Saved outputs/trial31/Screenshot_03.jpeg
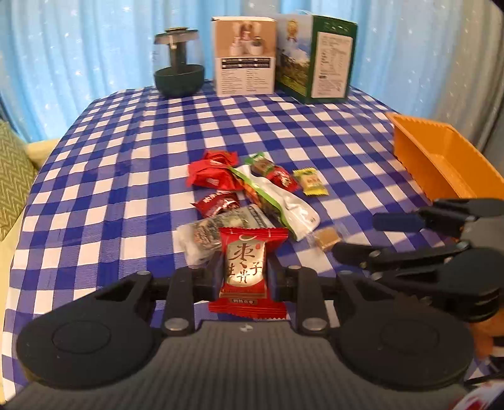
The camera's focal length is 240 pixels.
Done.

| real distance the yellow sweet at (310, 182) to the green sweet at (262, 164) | 7 cm |
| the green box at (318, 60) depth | 41 cm |
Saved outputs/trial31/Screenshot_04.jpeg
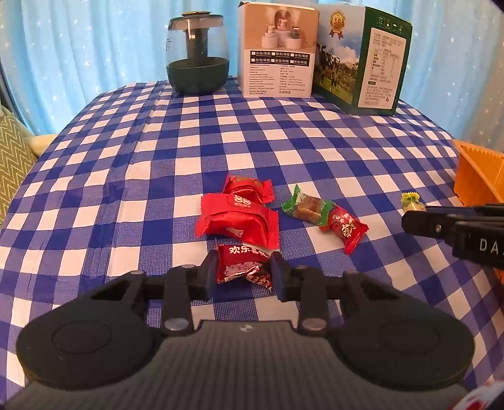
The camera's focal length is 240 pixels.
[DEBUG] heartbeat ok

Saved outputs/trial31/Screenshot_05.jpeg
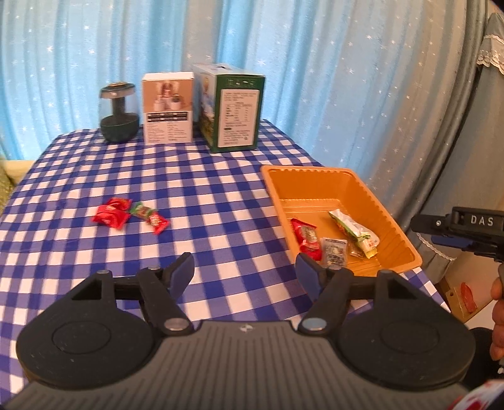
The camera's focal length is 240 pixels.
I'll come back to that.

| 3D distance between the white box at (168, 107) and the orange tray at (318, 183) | 41 cm |
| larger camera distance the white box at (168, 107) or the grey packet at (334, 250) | The white box |
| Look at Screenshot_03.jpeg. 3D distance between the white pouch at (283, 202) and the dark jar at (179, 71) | 43 cm |
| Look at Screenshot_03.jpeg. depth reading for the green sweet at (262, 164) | 29 cm |
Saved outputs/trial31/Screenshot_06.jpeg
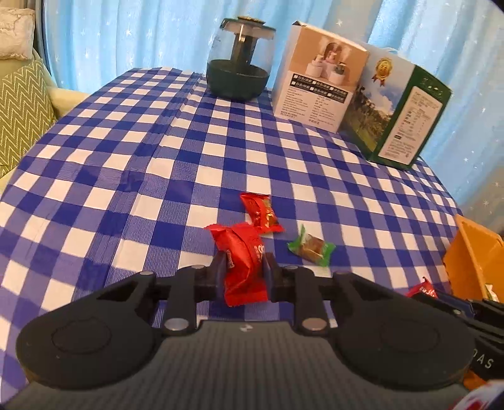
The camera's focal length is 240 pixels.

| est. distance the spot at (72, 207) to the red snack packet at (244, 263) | 18 cm |
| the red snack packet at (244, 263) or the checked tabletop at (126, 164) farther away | The checked tabletop |
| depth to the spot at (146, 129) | 30 cm |
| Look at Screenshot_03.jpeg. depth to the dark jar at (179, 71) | 48 cm |
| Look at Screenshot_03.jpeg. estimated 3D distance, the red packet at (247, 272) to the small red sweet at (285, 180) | 15 cm |
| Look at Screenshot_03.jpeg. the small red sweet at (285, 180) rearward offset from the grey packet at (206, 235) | 6 cm |
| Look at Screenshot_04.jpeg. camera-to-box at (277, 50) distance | 35 cm |
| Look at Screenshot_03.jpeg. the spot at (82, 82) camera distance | 69 cm |
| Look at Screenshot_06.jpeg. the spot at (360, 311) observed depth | 6 cm |
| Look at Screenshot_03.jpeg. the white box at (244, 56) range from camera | 45 cm |
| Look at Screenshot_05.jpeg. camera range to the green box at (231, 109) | 53 cm |
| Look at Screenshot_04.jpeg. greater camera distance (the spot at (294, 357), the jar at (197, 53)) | The jar at (197, 53) |
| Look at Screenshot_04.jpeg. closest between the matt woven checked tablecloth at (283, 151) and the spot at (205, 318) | The spot at (205, 318) |
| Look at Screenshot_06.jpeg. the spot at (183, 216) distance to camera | 22 cm |
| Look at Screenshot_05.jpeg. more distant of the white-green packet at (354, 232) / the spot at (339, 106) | The spot at (339, 106) |
